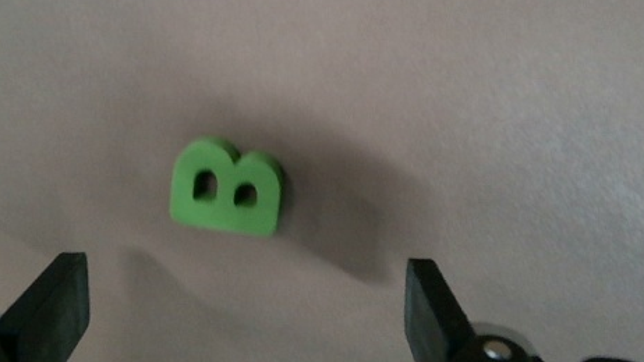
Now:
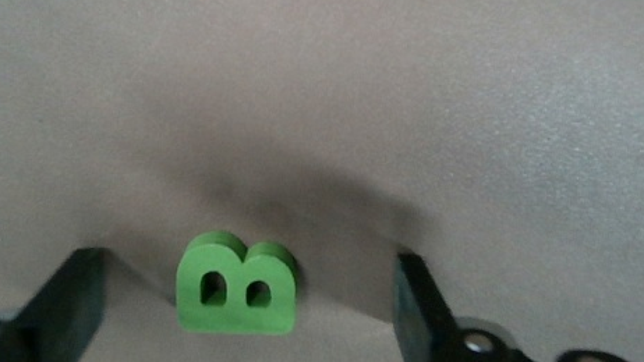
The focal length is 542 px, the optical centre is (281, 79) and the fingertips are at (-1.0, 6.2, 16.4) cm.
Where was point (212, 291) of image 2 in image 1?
[204, 189]
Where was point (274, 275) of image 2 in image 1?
[262, 180]
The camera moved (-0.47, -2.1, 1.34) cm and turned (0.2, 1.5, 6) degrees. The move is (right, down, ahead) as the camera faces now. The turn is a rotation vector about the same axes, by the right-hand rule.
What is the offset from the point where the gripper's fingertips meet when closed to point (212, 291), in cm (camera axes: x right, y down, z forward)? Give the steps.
In image 1: (204, 189)
Lens distortion: small
Without the rotation = (204, 189) rotated by (-0.2, -1.5, -6) degrees = (202, 200)
Parallax in y = 200 − 291 = -91 px
Pixels from centre = 200 − 79 = 121 px
Depth = (focal length × move down − pixels from centre × move ahead) ÷ parallax = (542 × (-2.1) − 121 × 1.34) ÷ (-91) = (-1138.2 − 162.14) ÷ (-91) = -1300.34 ÷ (-91) = 14.3 cm
Right of the camera = (x − centre x) × depth ÷ focal length = (212 − 281) × 14.3 ÷ 542 = -1.8 cm
Down from the camera = (y − centre y) × depth ÷ focal length = (291 − 79) × 14.3 ÷ 542 = 5.6 cm
From the fingertips = (right, down, depth) − fingertips = (-1.8, 5.6, 14.3) − (-1.0, 6.2, 16.4) = (-0.8, -0.6, -2.1) cm
Is that point where the fingertips would close? yes
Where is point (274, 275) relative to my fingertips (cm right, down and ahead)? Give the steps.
In image 1: (262, 180)
Lens distortion: small
Without the rotation = (262, 180) rotated by (-0.2, -1.5, -6) degrees = (259, 184)
Parallax in y = 184 − 275 = -91 px
Pixels from centre = 184 − 79 = 105 px
Depth = (focal length × move down − pixels from centre × move ahead) ÷ parallax = (542 × (-2.1) − 105 × 1.34) ÷ (-91) = (-1138.2 − 140.7) ÷ (-91) = -1278.9 ÷ (-91) = 14.1 cm
Right of the camera = (x − centre x) × depth ÷ focal length = (274 − 281) × 14.1 ÷ 542 = -0.2 cm
Down from the camera = (y − centre y) × depth ÷ focal length = (275 − 79) × 14.1 ÷ 542 = 5.1 cm
From the fingertips = (right, down, depth) − fingertips = (-0.2, 5.1, 14.1) − (-1.0, 6.2, 16.4) = (0.8, -1.1, -2.3) cm
Is that point where the fingertips would close? maybe
